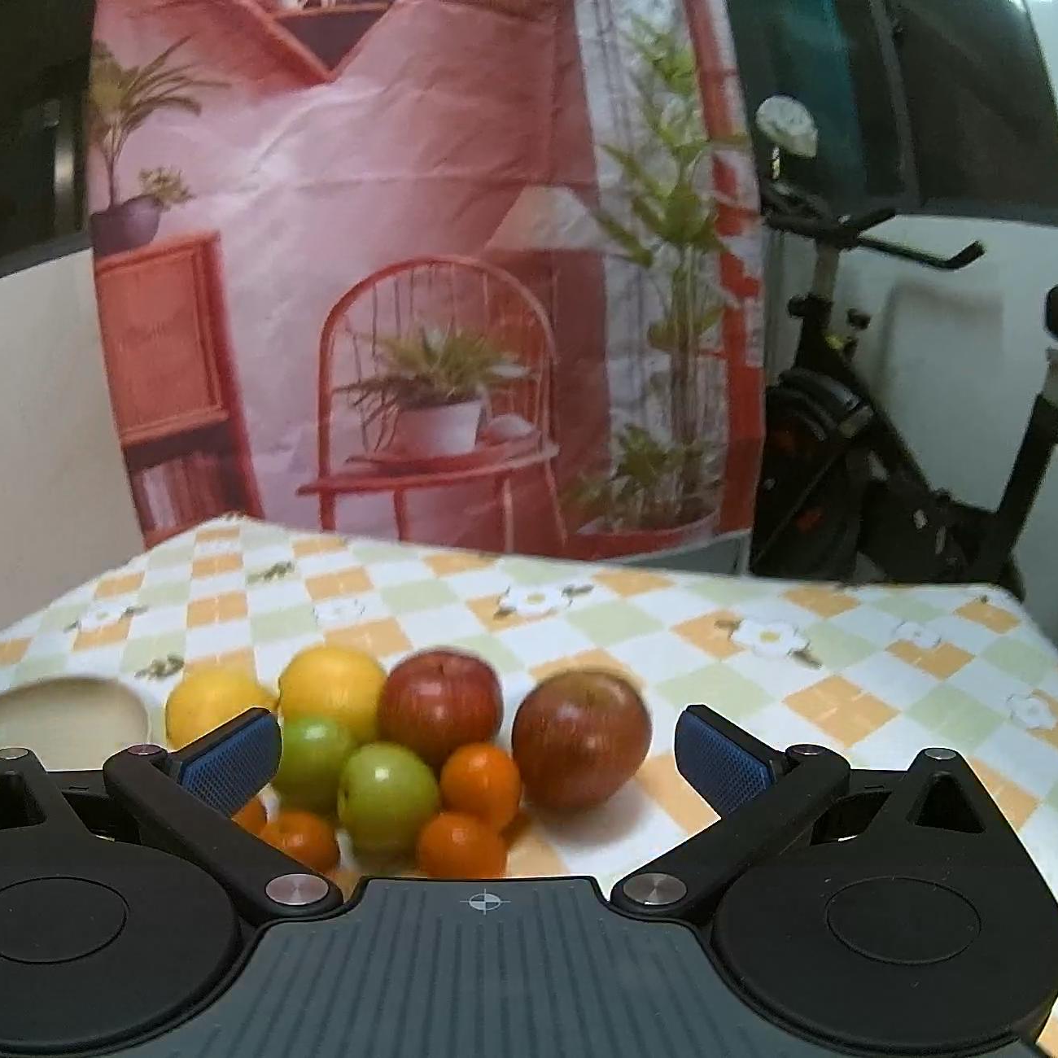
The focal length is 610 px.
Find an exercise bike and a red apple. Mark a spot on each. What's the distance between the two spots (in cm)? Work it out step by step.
Exercise bike: pixel (846, 494), depth ≈ 111.4 cm
Red apple: pixel (439, 703), depth ≈ 27.2 cm
Gap across the image ≈ 83.0 cm
Depth gap = 111.4 - 27.2 = 84.2 cm
Distance = sqrt(gap across the image^2 + depth gap^2) = sqrt(83.0^2 + 84.2^2) = 118.2 cm
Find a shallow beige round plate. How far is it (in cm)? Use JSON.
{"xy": [73, 721], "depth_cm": 32.9}
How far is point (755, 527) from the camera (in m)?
1.38
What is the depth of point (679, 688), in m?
0.35
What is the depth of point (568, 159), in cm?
88.2
